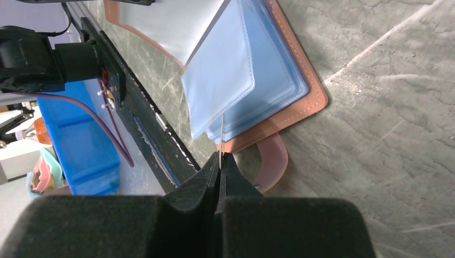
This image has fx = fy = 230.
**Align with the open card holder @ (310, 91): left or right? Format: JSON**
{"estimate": "right"}

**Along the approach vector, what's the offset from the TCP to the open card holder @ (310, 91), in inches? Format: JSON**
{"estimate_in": 0.4}

